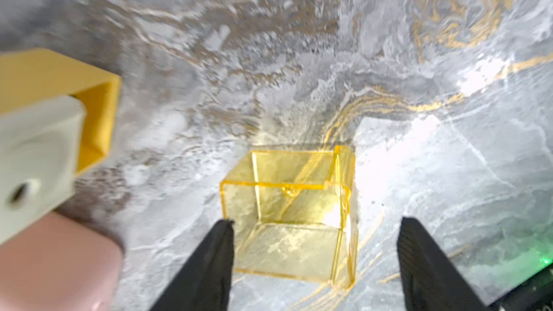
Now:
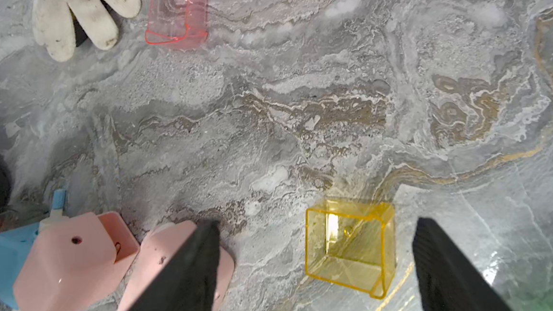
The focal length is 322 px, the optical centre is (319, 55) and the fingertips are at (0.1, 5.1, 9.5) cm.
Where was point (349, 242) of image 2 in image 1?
[291, 201]
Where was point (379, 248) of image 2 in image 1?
[334, 204]
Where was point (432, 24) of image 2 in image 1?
out of view
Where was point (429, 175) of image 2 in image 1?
[405, 101]
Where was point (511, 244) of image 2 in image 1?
[512, 177]
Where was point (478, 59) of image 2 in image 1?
out of view
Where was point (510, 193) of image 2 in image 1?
[518, 114]
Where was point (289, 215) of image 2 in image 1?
[196, 178]
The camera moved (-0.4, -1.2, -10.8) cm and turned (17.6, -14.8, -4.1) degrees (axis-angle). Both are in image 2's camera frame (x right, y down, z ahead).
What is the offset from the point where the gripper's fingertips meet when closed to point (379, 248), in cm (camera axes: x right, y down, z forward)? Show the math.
In image 1: (334, 204)
Lens distortion: small
Corrected for the turn = (334, 204) rotated by (-17.6, 14.8, 4.1) degrees = (417, 367)
Parallax in y = 367 − 248 = 119 px
Pixels from centre = 367 − 55 = 312 px
Depth = (focal length × move down − pixels from centre × move ahead) ÷ parallax = (322 × (-1.2) − 312 × (-10.8)) ÷ 119 = (-386.4 − (-3369.6)) ÷ 119 = 2983.2 ÷ 119 = 25.1 cm
Right of the camera ≈ 4.6 cm
Down from the camera ≈ 14.1 cm
Offset = (right, down, depth) − fingertips = (4.6, 14.1, 25.1) − (0.1, 5.1, 9.5) = (4.5, 9.0, 15.6) cm
Between the fingers? no
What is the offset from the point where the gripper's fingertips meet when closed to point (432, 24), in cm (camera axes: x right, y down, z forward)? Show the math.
In image 1: out of view, so can't triangulate
Depth by eye ≈ 25.0 cm
Right of the camera ≈ 8.8 cm
Down from the camera ≈ -2.2 cm
Offset = (right, down, depth) − fingertips = (8.8, -2.2, 25.0) − (0.1, 5.1, 9.5) = (8.7, -7.3, 15.5) cm
Between the fingers? no
